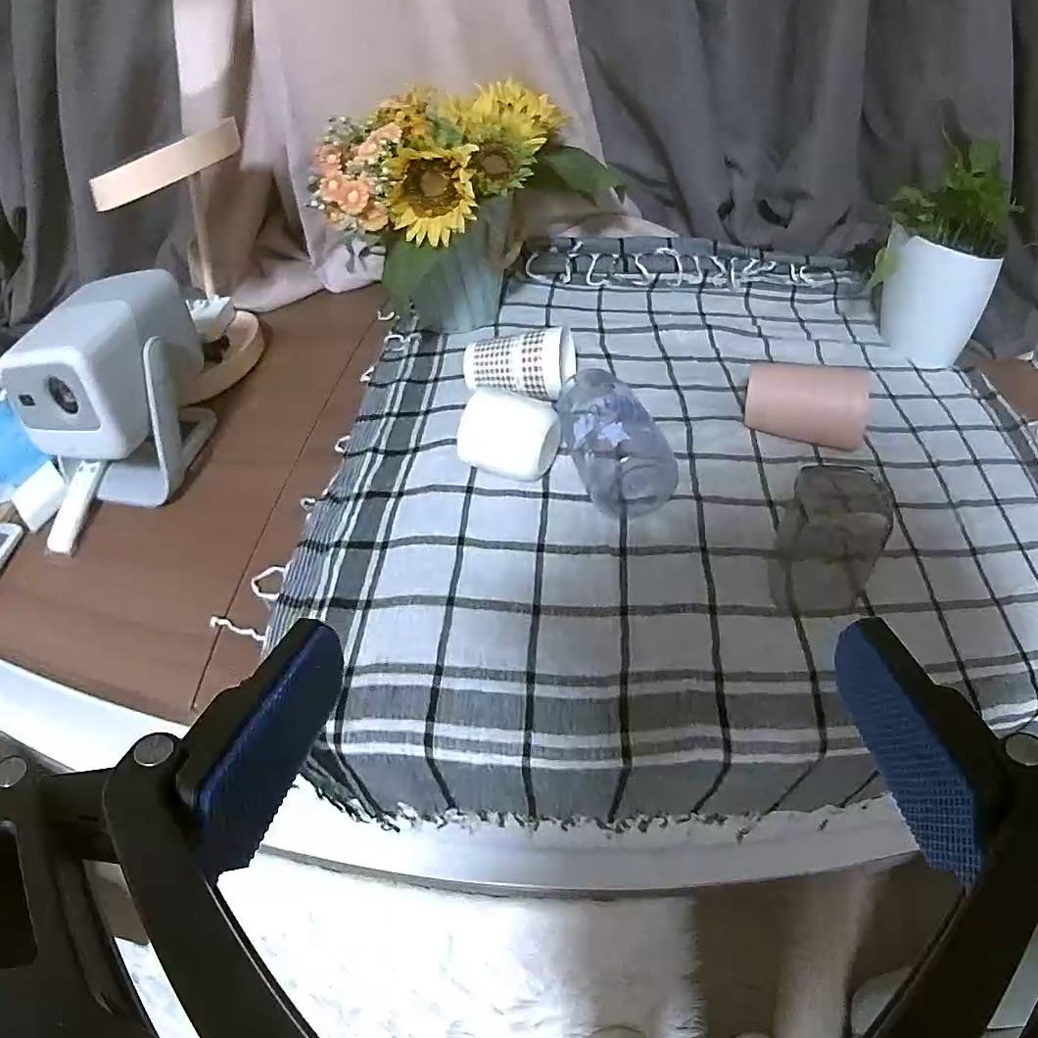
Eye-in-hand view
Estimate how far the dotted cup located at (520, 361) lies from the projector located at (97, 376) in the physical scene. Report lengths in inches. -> 14.7
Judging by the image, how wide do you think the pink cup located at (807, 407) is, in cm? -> 6.9
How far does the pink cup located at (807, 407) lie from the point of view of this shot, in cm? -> 49.4
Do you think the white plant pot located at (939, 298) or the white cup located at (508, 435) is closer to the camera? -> white cup
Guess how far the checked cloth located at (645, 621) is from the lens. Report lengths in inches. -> 15.4
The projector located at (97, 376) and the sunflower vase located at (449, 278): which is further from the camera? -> sunflower vase
